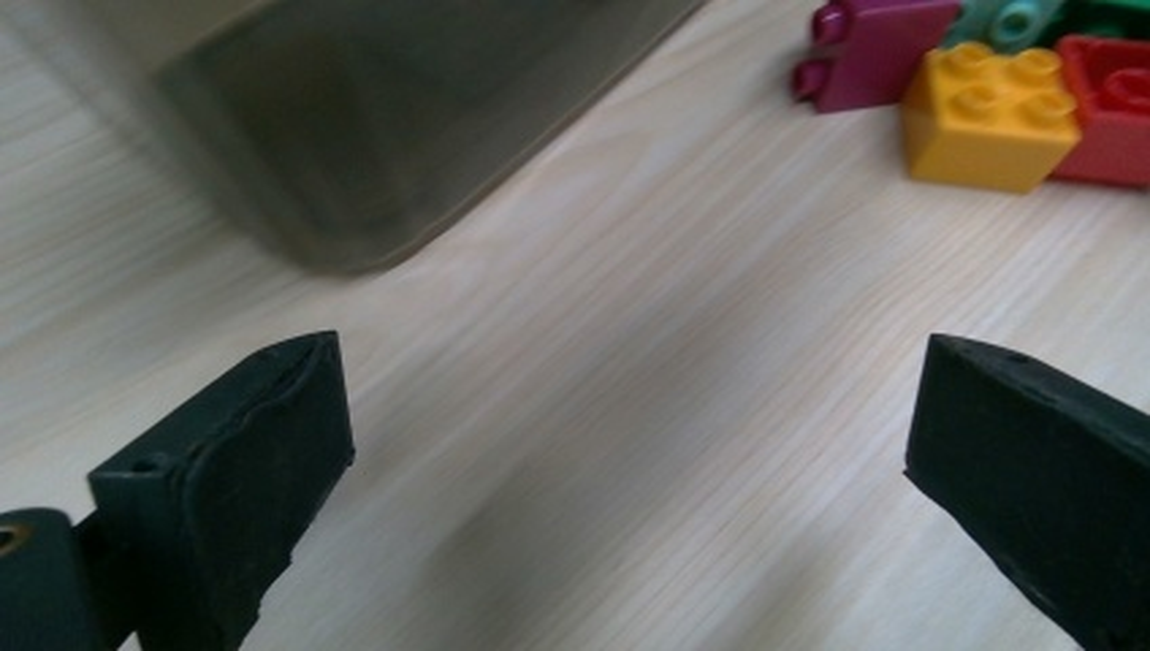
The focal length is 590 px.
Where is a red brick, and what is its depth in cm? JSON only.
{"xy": [1113, 93], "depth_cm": 14.4}
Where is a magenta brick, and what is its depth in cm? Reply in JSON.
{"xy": [869, 42], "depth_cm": 15.5}
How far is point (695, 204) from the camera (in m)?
0.159
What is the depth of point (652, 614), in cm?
11.1
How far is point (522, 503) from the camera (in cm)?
12.1
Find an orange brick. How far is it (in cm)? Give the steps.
Pixel: (991, 115)
Endpoints: (982, 188), (997, 56)
Size in the image = sqrt((997 - 982)^2 + (188 - 56)^2) = 133 px
Actual size: about 3.4 cm
Distance = focal length * actual size / size in the image = 590 * 3.4 / 133 = 15.1 cm
